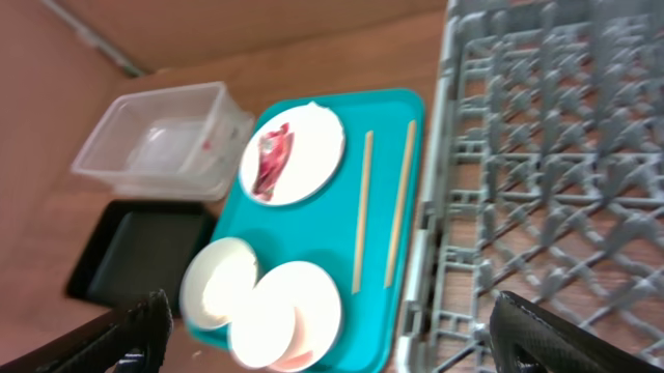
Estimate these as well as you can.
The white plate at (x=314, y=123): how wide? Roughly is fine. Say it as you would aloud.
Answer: One hundred eighty-five millimetres.
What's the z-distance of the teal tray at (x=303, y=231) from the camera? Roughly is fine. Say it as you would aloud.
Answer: Four hundred eighty-eight millimetres.
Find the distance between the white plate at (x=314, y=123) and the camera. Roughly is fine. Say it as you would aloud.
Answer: Five hundred fifty-nine millimetres.
